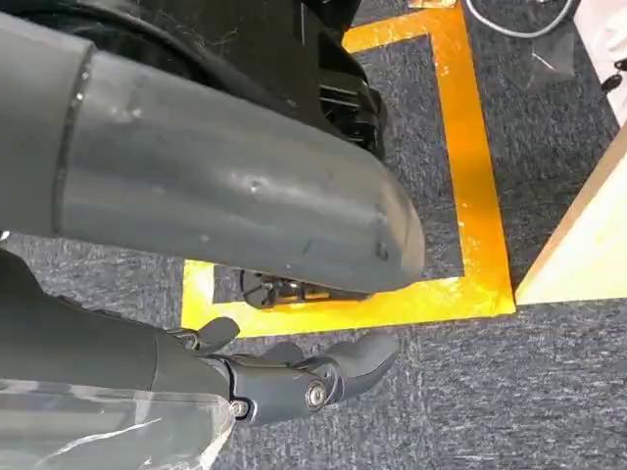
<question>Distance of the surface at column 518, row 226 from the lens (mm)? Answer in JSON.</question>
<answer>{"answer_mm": 682}</answer>
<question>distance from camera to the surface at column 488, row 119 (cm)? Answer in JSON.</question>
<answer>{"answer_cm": 76.5}</answer>
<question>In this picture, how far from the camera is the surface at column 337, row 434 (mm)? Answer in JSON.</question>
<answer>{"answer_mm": 637}</answer>
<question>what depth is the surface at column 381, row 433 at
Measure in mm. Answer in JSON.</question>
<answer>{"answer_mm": 622}</answer>
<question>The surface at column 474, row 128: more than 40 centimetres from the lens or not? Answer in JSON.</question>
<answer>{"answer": true}</answer>
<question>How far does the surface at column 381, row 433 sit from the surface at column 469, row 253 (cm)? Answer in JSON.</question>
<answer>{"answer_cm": 30.7}</answer>
